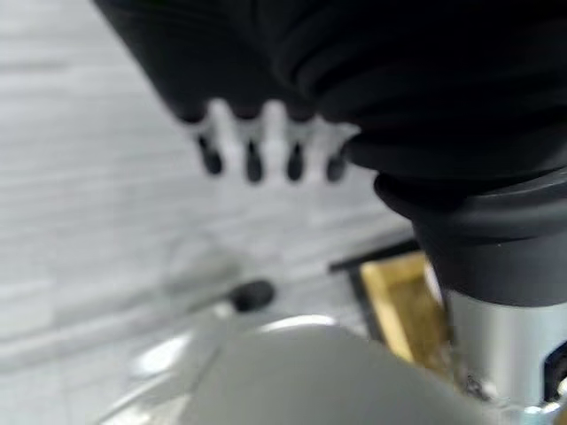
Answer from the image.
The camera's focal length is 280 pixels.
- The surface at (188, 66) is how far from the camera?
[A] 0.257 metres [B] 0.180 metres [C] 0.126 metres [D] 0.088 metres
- D
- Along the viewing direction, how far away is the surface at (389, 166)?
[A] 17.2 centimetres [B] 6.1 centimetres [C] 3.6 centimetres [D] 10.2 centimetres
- D
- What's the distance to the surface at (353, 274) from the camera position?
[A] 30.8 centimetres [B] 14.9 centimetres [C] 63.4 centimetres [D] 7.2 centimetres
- C
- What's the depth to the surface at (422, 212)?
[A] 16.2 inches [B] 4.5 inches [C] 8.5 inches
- B
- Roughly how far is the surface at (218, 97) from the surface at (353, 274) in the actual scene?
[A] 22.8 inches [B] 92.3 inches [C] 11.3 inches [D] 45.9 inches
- A
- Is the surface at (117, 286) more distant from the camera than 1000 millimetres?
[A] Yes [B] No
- B
